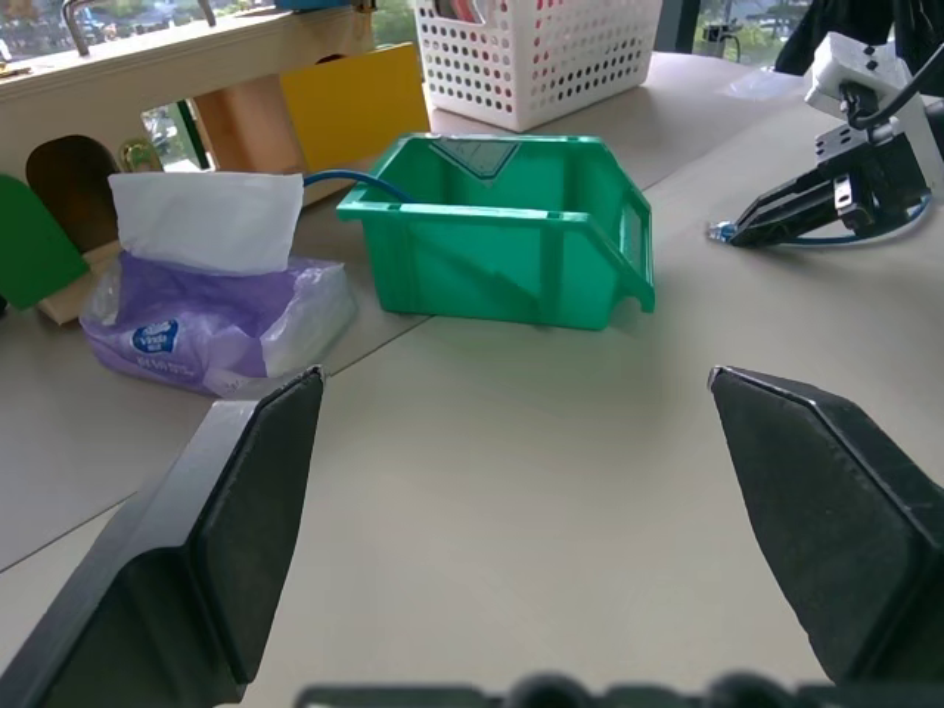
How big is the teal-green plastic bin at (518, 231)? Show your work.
True span ≈ 17.2 cm
Opposite edges: (363, 227), (649, 235)
Span in the image = √((649 − 363)² + (235 − 227)²) = 286 px
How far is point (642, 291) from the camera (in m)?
0.32
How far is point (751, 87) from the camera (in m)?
0.65
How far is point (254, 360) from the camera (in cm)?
29.5
